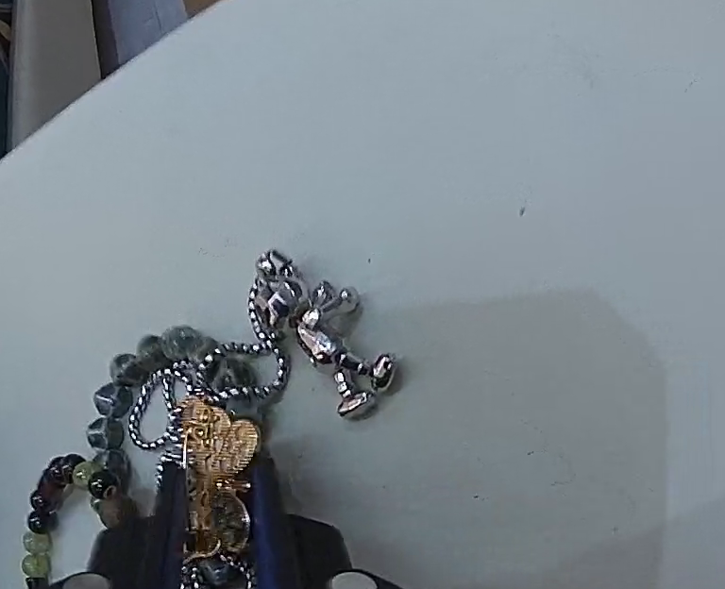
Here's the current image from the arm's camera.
Tell me how far into the scene point column 451, row 471 sits, measured from the camera. Give it in meters. Tell me briefly.
0.120 metres.
So how far away from us is point column 490, row 125 in this picture, in meters? Answer in a sentence.
I'd estimate 0.141 metres.
Does point column 639, row 73 sit beyond the 0.087 metres mark from the camera? Answer yes or no.
Yes.
Say the depth of point column 145, row 426. Give it in meters. Answer in a sentence.
The camera is 0.149 metres from point column 145, row 426.
How far back from point column 485, row 481 is point column 215, row 75 along the optical axis, in meters? Tell me briefly.
0.064 metres farther.
What's the camera depth reading for point column 115, row 431, in meters? Tell me briefly.
Looks like 0.148 metres.
